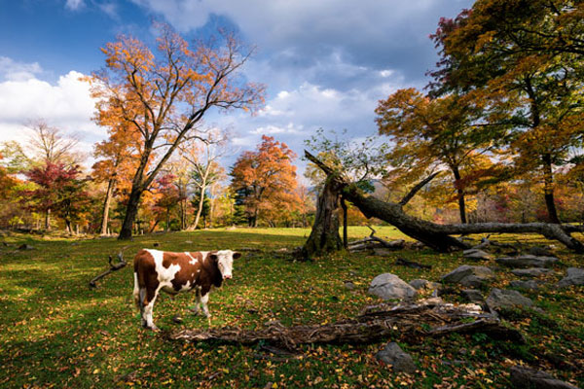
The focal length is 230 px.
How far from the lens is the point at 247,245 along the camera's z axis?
1702cm

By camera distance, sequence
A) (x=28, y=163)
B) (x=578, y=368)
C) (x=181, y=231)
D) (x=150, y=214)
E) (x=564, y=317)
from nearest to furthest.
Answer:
(x=578, y=368), (x=564, y=317), (x=181, y=231), (x=28, y=163), (x=150, y=214)

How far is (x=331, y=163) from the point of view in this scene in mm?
13234

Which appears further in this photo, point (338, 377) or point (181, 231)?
point (181, 231)

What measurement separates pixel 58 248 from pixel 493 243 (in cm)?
2895

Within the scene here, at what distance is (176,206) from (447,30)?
44677 mm

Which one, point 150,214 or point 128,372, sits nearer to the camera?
point 128,372

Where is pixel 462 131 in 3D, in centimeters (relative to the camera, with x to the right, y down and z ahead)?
(1319, -485, 1739)

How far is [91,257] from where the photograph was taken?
1261 centimetres

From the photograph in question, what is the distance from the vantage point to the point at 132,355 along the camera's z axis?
4152 millimetres

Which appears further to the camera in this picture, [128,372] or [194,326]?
[194,326]

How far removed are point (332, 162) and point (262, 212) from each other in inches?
1224

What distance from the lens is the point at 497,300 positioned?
5.40m

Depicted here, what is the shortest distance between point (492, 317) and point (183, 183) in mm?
40116

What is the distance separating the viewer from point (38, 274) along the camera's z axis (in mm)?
9164

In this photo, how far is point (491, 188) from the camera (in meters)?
16.8

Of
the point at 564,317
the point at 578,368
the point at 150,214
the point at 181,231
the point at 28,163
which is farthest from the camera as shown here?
the point at 150,214

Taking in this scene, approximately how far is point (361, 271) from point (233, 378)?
22.4 feet

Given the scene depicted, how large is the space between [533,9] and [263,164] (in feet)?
99.3

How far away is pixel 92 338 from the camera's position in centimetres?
467

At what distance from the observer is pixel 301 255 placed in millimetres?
12195

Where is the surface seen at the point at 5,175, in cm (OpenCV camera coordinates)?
(-3416, -226, 2683)

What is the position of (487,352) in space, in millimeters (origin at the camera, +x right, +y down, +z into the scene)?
(3272, 2652, 3775)
